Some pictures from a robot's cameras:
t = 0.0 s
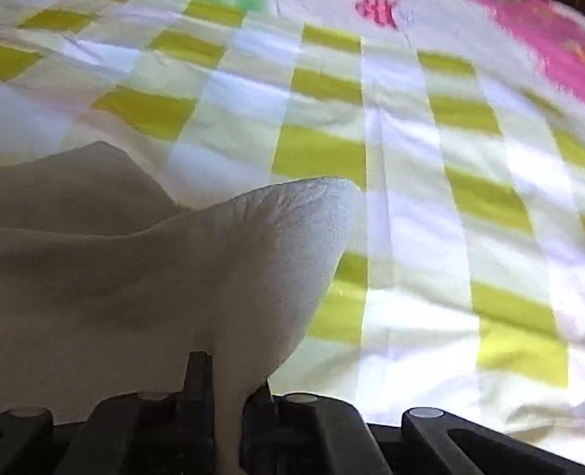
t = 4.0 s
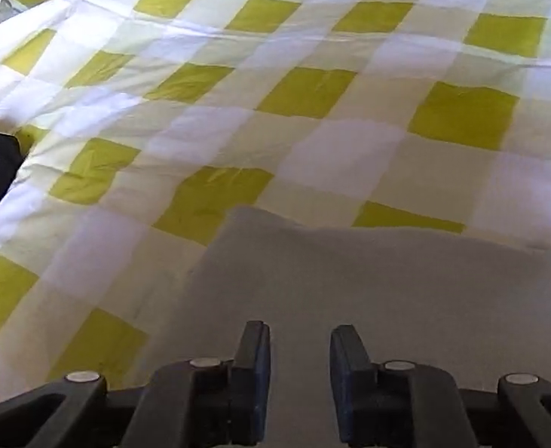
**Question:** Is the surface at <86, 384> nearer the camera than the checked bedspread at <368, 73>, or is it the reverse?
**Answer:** The surface at <86, 384>.

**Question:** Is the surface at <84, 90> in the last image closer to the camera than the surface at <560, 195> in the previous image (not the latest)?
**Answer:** No.

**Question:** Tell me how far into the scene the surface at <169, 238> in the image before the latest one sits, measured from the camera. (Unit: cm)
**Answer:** 19.3 cm.

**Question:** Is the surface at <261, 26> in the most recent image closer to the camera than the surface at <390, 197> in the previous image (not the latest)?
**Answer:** No.

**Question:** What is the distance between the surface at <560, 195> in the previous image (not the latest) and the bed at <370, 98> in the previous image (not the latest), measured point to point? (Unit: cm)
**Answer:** 16.3 cm.

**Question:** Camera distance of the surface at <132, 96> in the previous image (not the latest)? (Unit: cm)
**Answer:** 34.8 cm.

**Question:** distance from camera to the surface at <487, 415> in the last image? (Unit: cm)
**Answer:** 8.5 cm.

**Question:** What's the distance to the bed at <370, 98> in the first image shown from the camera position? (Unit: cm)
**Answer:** 43.7 cm.

